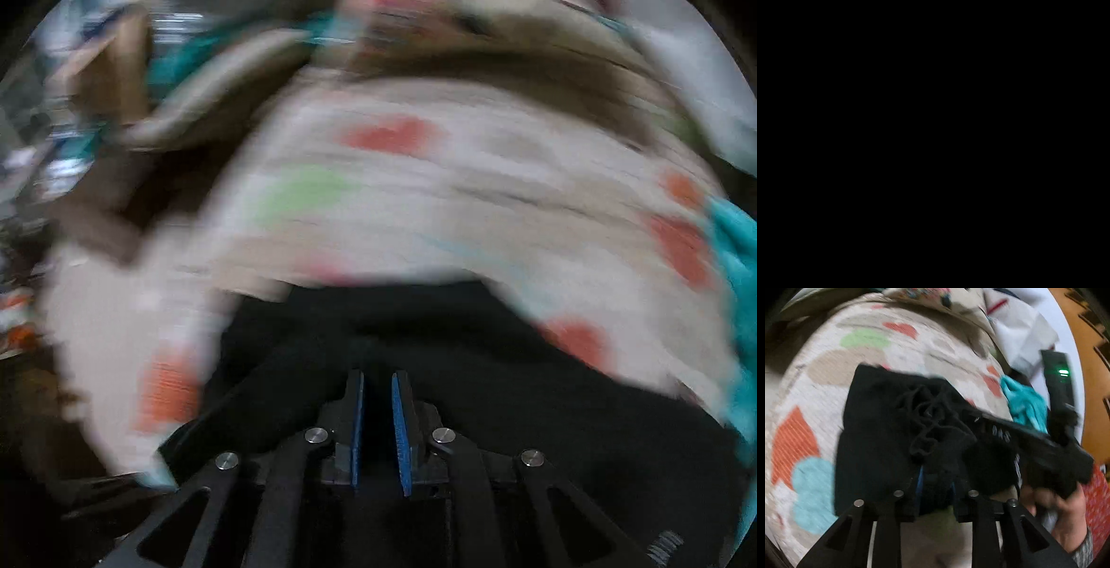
Q: Determine the distance from the black pants at (894, 426) to the spot at (1048, 402). [centimeters] Format: JSON
A: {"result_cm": 71.4}
Q: Would you say the black pants at (894, 426) sits under 5.7 cm away from the camera? Format: JSON
A: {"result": false}
Q: For the spot at (969, 338) and the spot at (1048, 402), whose distance to the camera is larger? Format: JSON
A: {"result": "spot at (1048, 402)"}
Q: What is the depth value of the spot at (866, 416), in centimeters? Format: JSON
A: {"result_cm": 13.2}
Q: The spot at (853, 493) or the spot at (904, 337), which one's closer? Format: JSON
A: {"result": "spot at (853, 493)"}
Q: Estimate how far from the lens the spot at (914, 392) is. [centimeters] Format: JSON
A: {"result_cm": 16.6}
